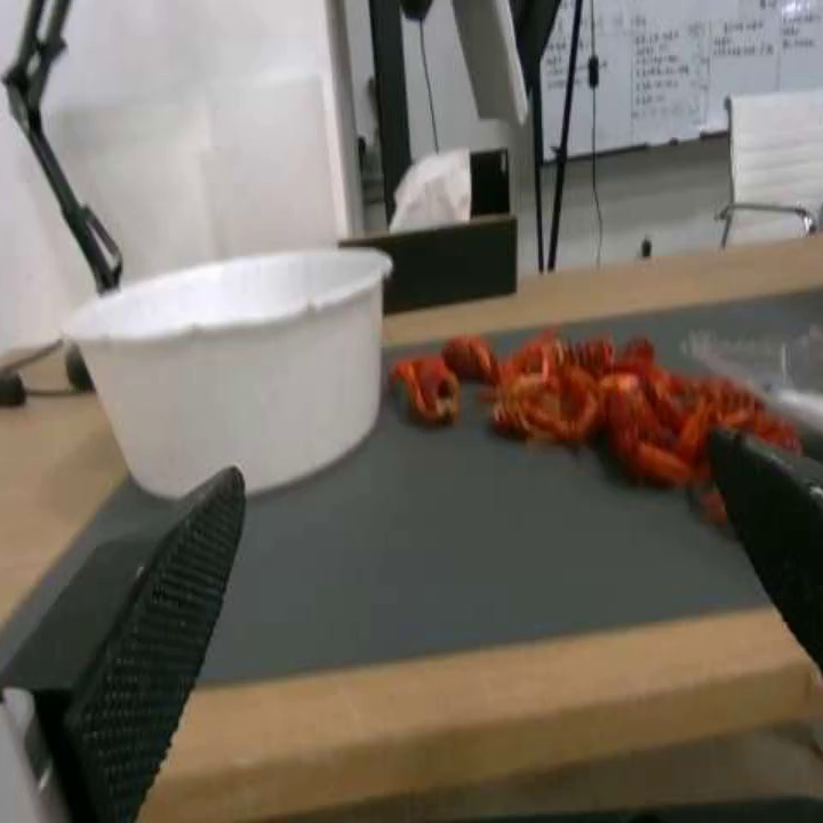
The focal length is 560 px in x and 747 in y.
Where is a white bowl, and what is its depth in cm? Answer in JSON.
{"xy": [240, 361], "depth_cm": 31.3}
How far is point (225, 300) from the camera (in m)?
0.483
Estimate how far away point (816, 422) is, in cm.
30.2
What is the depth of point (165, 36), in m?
0.688
